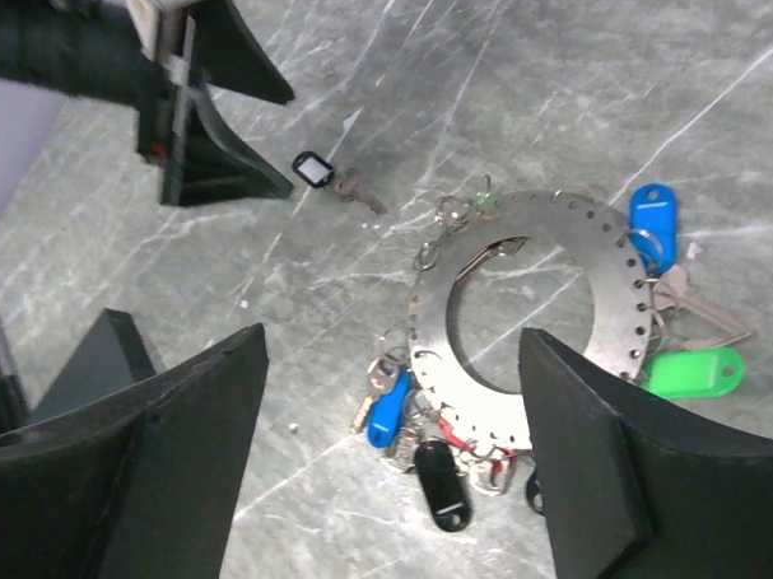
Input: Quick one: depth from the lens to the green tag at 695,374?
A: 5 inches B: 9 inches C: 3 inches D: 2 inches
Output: B
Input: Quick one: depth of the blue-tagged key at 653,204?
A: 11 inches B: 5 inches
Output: A
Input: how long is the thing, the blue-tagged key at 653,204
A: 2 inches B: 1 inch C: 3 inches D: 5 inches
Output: A
